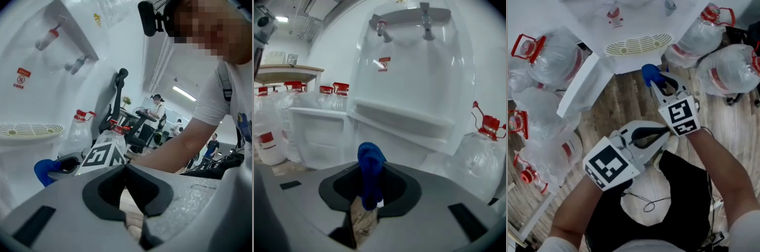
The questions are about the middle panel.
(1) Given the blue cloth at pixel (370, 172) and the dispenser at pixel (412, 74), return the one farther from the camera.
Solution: The dispenser
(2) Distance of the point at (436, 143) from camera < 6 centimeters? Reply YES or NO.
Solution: NO
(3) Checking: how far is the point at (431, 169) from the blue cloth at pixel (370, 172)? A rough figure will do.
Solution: About 17 centimeters
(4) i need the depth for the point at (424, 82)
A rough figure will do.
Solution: About 12 centimeters
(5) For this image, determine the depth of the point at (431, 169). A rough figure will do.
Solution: About 16 centimeters
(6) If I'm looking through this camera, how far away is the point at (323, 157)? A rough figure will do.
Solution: About 32 centimeters
